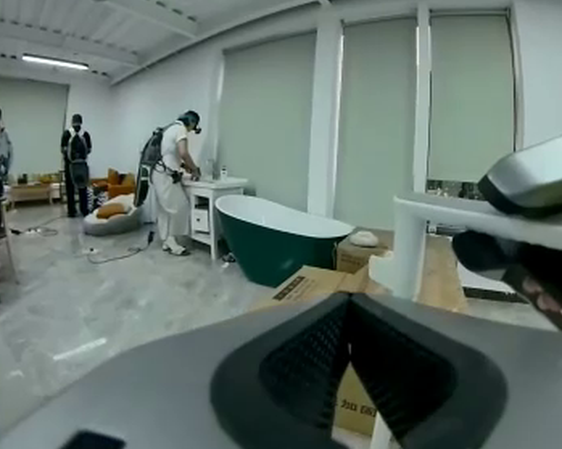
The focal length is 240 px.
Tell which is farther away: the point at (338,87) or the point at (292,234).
The point at (338,87) lies farther out.
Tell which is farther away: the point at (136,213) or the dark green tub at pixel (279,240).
The point at (136,213) lies farther out.
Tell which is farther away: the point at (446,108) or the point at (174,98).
The point at (174,98) lies farther out.
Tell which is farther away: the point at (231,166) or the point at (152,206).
The point at (152,206) lies farther out.
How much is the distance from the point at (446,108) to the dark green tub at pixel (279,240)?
roughly 5.8 feet
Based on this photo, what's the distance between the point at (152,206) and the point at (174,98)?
I'd say 5.5 feet.
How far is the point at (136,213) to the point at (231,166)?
~5.1 feet
